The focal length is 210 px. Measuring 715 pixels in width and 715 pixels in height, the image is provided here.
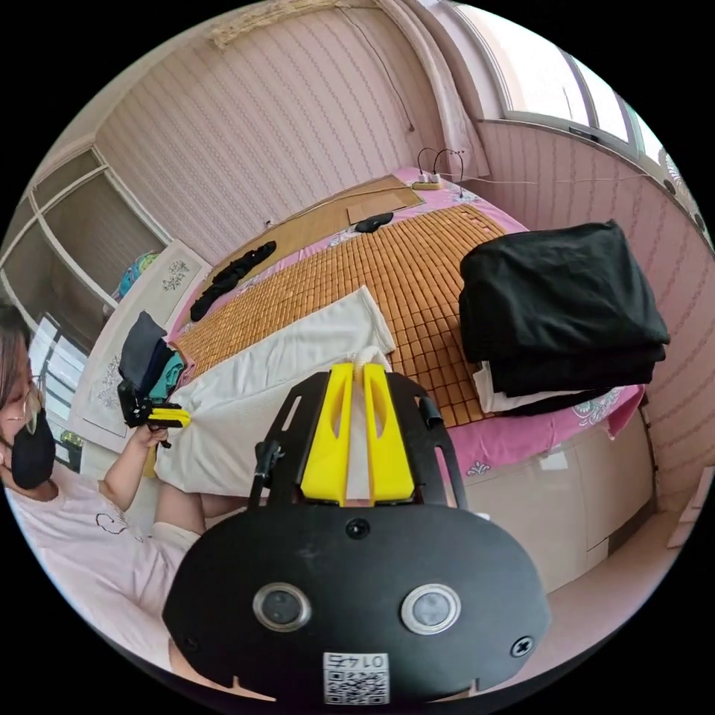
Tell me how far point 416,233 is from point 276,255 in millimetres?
841

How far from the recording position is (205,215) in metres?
1.324

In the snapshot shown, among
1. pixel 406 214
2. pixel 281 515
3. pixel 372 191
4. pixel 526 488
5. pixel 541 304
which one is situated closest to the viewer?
pixel 281 515

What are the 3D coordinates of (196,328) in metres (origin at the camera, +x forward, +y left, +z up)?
(1.095, 1.047, 0.238)

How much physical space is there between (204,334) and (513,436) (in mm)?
1352

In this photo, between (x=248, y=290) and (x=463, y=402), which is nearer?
(x=463, y=402)

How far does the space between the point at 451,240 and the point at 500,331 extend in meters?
0.534

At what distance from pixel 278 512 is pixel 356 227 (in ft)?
3.497

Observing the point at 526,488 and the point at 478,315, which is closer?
the point at 478,315

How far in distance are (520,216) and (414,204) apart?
859 millimetres

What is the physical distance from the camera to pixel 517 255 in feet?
0.792

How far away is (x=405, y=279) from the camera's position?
22.39 inches

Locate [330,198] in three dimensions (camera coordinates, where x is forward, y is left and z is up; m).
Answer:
(1.362, 0.235, 1.341)

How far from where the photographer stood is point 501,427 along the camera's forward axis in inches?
12.00

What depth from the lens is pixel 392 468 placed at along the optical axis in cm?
6.5

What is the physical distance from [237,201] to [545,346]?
2.233m

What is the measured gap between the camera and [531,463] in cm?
59.7

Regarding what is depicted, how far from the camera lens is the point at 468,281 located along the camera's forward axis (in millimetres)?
292

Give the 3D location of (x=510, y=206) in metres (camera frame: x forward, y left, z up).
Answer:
(0.967, -1.056, 1.105)

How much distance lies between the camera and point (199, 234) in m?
1.465

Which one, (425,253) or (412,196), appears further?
(412,196)

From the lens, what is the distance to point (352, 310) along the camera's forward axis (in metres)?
0.565

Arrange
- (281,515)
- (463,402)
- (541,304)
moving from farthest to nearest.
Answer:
(463,402)
(541,304)
(281,515)
